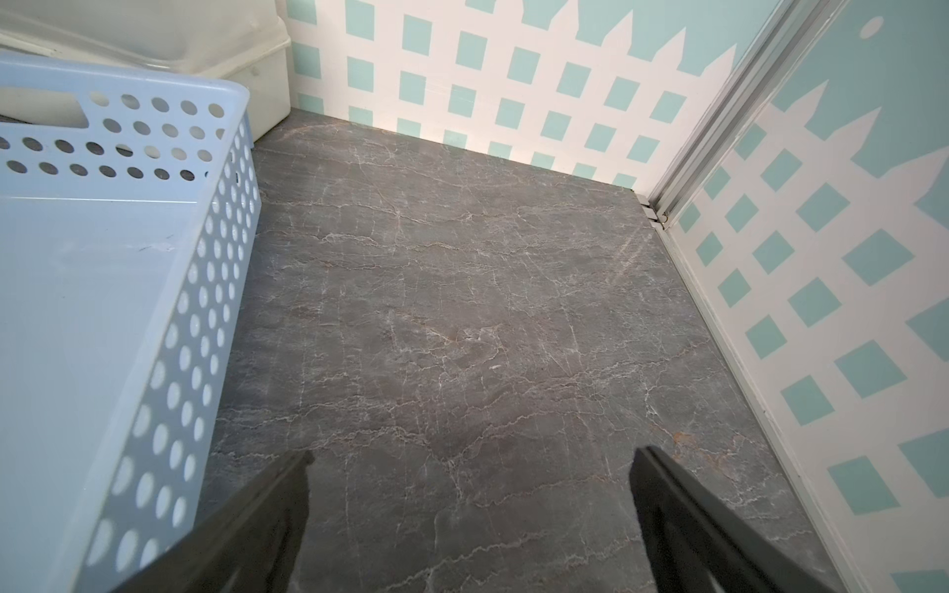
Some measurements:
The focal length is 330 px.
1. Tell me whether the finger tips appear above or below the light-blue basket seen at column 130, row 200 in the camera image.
below
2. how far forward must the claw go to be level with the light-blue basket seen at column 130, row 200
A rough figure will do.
0.17 m
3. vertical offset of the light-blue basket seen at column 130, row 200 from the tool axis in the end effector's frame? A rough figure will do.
up 0.03 m
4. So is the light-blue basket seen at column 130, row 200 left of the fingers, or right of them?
left
